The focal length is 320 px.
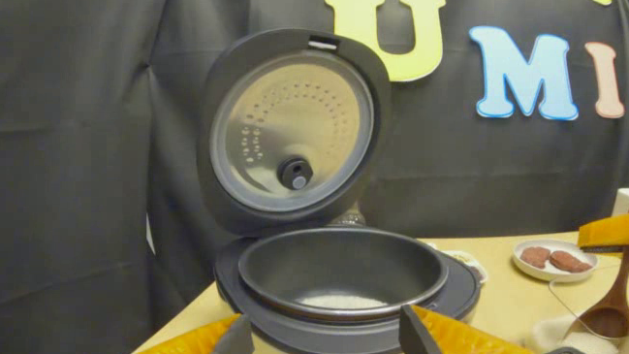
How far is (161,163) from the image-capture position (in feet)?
2.725

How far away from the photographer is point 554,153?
0.748 meters

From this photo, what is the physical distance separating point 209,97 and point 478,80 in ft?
2.525

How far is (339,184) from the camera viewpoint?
44.7 cm

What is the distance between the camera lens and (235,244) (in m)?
0.375

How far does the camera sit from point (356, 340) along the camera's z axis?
19.2 centimetres

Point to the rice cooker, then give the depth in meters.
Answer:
[333, 352], 0.179 meters

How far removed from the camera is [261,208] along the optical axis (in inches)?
15.40

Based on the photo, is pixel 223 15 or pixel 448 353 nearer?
pixel 448 353

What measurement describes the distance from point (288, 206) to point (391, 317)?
23.5 centimetres

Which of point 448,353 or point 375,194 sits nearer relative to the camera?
point 448,353

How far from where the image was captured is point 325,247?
42.4 cm

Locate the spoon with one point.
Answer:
[611,308]

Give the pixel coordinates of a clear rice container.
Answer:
[614, 347]

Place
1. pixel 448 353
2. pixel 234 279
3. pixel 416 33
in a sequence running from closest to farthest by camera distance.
pixel 448 353 < pixel 234 279 < pixel 416 33

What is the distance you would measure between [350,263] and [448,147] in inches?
20.94

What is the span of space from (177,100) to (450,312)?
0.869 meters

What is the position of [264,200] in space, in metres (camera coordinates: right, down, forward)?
(-0.065, 0.034, 0.392)

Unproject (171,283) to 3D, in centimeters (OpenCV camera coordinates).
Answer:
(-47.5, 40.3, 89.3)

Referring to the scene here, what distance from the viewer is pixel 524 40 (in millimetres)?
705
